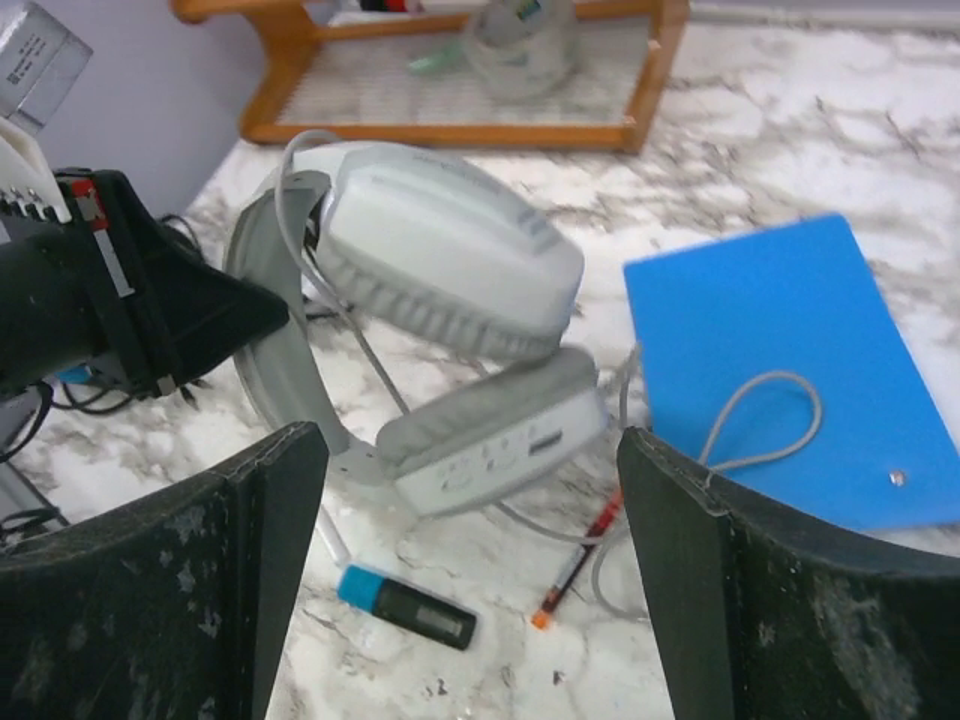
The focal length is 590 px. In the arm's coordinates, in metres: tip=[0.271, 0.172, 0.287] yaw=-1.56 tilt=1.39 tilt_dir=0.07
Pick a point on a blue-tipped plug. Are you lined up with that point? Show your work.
Blue-tipped plug: pixel (375, 593)
Going straight down, the gripper lands at: (625, 592)
Offset right in the picture ≈ -0.171 m
Offset up in the picture ≈ 0.009 m
Picture right, in the arm's axes = (cos(yaw), sin(yaw)) = (cos(-1.56), sin(-1.56)) = (0.011, -1.000)
Picture up, in the arm's axes = (-sin(yaw), cos(yaw)) = (1.000, 0.011)
Move = offset right × picture right + offset up × picture up = -0.171 × (0.011, -1.000) + 0.009 × (1.000, 0.011) = (0.007, 0.171) m
Goal = tip + move = (0.271, 0.172) + (0.007, 0.171) = (0.278, 0.343) m
Distance to move = √(0.007² + 0.171²) = 0.171 m
Lined up (within 0.02 m)? 0.171 ≥ 0.02, so no
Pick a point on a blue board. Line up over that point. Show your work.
Blue board: pixel (785, 299)
Going straight down, the gripper lands at: (625, 592)
Offset right in the picture ≈ 0.138 m
Offset up in the picture ≈ 0.184 m
Picture right, in the arm's axes = (cos(yaw), sin(yaw)) = (cos(-1.56), sin(-1.56)) = (0.011, -1.000)
Picture up, in the arm's axes = (-sin(yaw), cos(yaw)) = (1.000, 0.011)
Move = offset right × picture right + offset up × picture up = 0.138 × (0.011, -1.000) + 0.184 × (1.000, 0.011) = (0.186, -0.136) m
Goal = tip + move = (0.271, 0.172) + (0.186, -0.136) = (0.457, 0.036) m
Distance to move = √(0.186² + (-0.136)²) = 0.230 m
Lined up before moving (within 0.02 m)? 0.230 ≥ 0.02, so no
